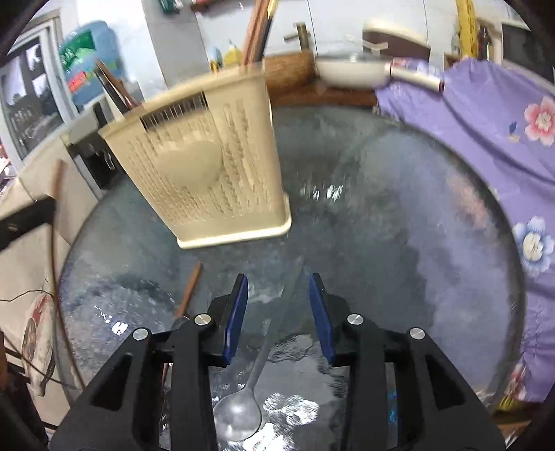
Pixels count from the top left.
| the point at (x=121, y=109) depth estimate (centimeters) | 14.7 |
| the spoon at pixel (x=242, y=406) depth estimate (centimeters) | 11.2 |
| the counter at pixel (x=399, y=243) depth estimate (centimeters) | 18.4 |
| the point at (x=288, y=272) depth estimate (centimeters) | 18.9 |
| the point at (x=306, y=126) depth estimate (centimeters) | 40.9 |
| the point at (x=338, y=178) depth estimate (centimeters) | 26.8 |
